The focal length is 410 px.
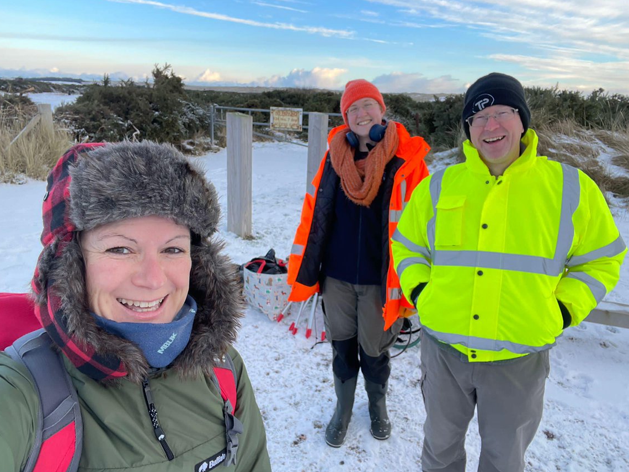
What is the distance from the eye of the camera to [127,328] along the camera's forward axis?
3.52ft

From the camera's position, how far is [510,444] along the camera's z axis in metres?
1.70

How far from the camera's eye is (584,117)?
10024 millimetres

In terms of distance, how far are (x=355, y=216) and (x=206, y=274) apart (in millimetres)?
1204

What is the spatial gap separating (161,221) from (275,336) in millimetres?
2631

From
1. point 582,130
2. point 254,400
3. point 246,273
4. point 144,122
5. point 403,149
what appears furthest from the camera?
point 144,122

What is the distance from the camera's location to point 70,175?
1.06 metres

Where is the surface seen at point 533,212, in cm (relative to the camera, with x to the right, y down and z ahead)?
(85, -9, 158)

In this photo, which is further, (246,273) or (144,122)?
(144,122)

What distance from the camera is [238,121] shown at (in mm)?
5268

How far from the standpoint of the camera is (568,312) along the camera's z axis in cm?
161

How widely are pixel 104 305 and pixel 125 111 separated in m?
13.1

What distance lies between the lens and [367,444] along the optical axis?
8.15 ft

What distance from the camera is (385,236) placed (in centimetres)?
226

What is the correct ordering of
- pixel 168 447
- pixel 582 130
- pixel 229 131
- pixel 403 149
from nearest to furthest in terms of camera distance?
1. pixel 168 447
2. pixel 403 149
3. pixel 229 131
4. pixel 582 130

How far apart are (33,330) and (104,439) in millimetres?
366

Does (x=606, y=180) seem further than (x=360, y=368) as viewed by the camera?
Yes

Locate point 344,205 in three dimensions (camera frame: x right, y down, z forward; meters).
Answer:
(0.17, -0.18, 2.37)

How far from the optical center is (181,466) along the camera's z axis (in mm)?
1039

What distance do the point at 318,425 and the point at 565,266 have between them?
69.5 inches

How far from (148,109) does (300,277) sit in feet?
39.5

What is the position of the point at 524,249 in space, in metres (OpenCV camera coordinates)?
(0.81, 0.05, 1.58)

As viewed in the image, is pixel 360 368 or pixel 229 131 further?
pixel 229 131
